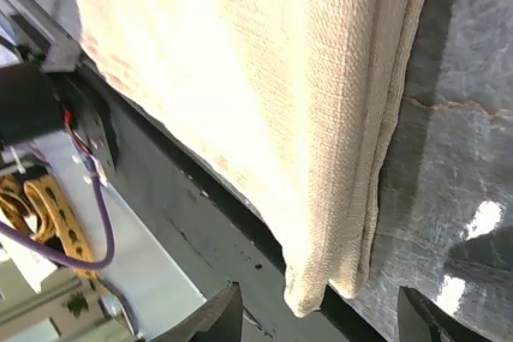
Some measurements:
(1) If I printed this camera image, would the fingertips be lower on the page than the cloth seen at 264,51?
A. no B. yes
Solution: B
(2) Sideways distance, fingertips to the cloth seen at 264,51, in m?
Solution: 0.018 m to the left
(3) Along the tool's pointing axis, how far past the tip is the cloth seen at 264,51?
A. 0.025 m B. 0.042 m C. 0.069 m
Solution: C
